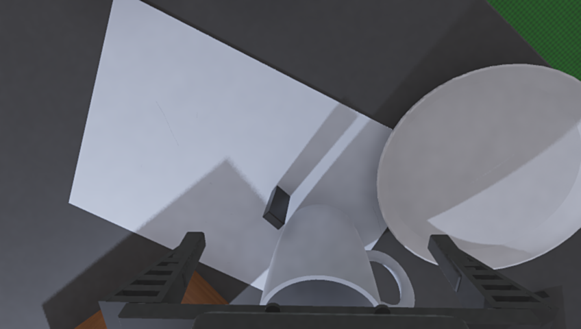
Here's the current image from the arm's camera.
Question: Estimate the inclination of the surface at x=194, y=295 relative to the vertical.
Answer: roughly 0°

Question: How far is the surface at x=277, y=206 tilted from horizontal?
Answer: roughly 90°

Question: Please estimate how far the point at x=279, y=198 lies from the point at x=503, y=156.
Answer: roughly 20 centimetres

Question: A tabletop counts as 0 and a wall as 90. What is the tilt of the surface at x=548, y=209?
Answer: roughly 0°

